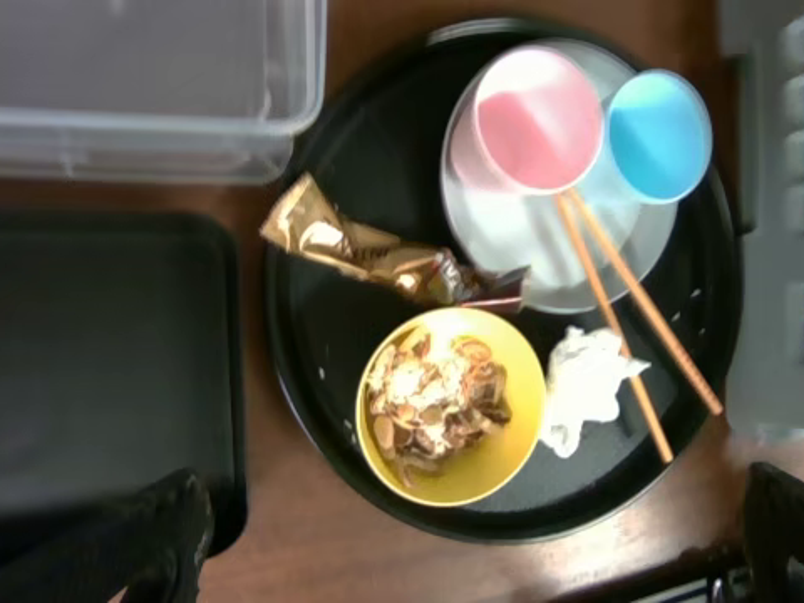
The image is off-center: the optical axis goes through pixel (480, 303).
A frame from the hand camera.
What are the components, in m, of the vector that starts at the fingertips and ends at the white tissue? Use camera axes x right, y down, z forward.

(0.077, 0.012, 0.276)

